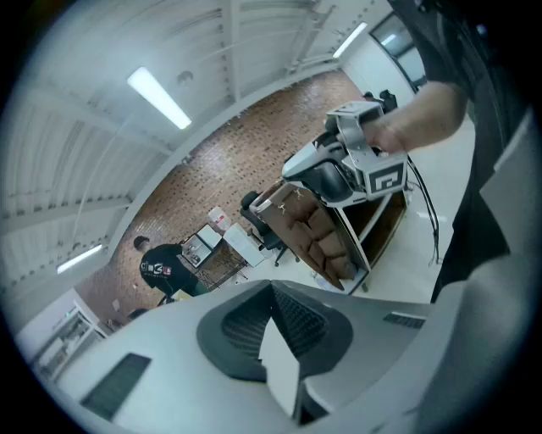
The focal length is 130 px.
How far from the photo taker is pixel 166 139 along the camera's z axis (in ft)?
7.22

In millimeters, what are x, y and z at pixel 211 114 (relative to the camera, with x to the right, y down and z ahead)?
(-1500, -2449, 2490)

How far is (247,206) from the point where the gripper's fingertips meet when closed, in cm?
242.3

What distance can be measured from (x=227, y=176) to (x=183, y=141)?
58.14 inches

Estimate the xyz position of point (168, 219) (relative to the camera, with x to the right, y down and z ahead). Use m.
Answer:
(-2.858, 0.155, 2.931)

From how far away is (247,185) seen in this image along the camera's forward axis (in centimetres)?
303.9

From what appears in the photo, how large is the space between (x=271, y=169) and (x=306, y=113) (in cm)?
185.6

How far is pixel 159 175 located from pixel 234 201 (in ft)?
7.08

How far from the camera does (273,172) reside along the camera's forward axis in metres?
3.06

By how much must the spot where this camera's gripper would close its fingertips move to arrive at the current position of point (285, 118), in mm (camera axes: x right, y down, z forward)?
(333, -2470, 2677)

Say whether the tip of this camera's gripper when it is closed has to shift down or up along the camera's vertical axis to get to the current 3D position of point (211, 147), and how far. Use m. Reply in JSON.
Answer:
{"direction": "up", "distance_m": 1.660}

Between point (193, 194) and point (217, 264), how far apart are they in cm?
196.0

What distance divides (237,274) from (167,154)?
12.195 feet

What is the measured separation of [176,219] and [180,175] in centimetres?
120.1

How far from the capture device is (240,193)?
3.06 metres

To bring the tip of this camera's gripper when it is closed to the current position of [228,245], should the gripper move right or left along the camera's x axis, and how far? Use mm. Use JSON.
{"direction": "left", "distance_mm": 1137}

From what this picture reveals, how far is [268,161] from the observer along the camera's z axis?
9.766ft

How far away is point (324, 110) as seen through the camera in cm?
286.8

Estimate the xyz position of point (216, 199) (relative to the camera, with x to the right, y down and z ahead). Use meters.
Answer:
(-1.394, -0.346, 3.016)

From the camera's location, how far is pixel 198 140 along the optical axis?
259.8 cm

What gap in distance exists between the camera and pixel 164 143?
2.11 metres

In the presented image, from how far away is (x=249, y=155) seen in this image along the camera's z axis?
9.455 ft
